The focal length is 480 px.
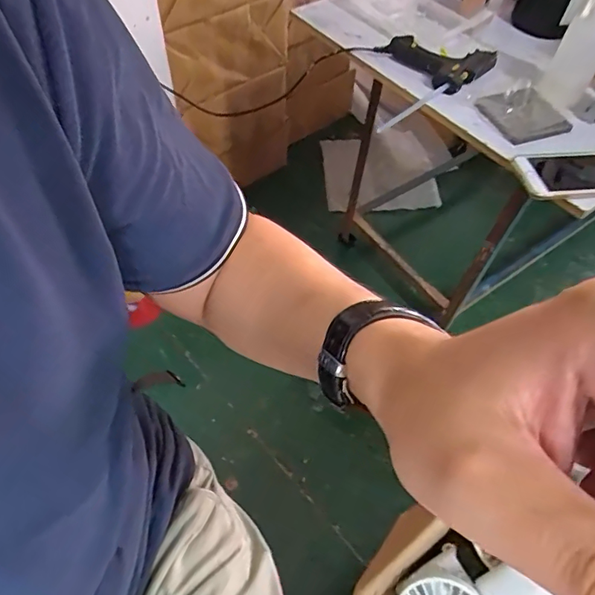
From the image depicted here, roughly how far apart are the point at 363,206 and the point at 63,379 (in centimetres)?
139.7

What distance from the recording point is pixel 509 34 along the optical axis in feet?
2.618

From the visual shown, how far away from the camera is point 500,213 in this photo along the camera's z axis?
1454mm

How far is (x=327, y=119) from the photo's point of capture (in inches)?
59.82

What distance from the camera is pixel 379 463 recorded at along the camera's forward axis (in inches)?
42.27

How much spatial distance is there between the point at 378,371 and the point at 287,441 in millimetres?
958

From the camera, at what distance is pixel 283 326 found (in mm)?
279

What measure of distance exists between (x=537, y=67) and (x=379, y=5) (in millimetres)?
278

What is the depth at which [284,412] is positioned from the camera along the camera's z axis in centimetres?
115.7

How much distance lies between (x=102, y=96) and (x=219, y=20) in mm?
961

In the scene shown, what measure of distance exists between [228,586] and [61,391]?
0.266 metres

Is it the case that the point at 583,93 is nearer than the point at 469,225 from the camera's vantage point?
Yes

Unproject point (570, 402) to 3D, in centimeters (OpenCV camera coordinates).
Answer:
(7.2, 2.8, 12.7)

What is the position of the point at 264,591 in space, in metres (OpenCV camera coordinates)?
(-0.029, 0.257, 0.423)

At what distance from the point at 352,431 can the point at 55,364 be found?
964 millimetres

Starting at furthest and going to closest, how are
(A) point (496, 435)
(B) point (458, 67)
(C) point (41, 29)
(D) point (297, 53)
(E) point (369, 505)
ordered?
1. (D) point (297, 53)
2. (E) point (369, 505)
3. (B) point (458, 67)
4. (C) point (41, 29)
5. (A) point (496, 435)

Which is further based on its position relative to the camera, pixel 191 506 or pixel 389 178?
pixel 389 178

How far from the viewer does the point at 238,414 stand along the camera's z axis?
1.149 metres

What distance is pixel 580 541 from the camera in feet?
0.352

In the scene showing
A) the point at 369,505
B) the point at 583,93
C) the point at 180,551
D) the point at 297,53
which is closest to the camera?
the point at 180,551

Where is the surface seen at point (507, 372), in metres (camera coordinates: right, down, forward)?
(0.059, 0.021, 0.137)

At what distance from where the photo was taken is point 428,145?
169.9cm

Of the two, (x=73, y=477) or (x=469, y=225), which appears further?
(x=469, y=225)
